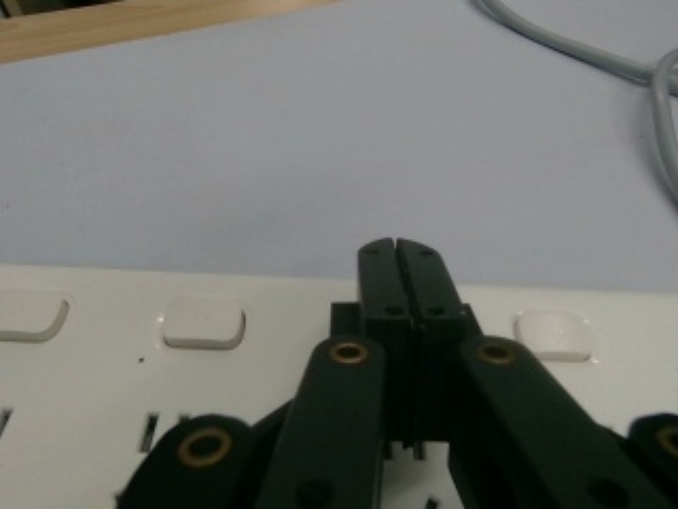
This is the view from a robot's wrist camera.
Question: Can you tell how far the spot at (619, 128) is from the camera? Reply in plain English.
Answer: Estimated at 21.6 centimeters.

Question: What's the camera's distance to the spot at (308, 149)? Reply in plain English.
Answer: Estimated at 19.6 centimeters.

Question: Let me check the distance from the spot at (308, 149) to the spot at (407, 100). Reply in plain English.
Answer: The distance is about 6.0 centimeters.

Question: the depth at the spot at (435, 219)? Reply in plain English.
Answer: 17.4 centimeters, roughly.

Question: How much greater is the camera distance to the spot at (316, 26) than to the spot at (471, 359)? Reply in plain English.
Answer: Roughly 19.4 centimeters.

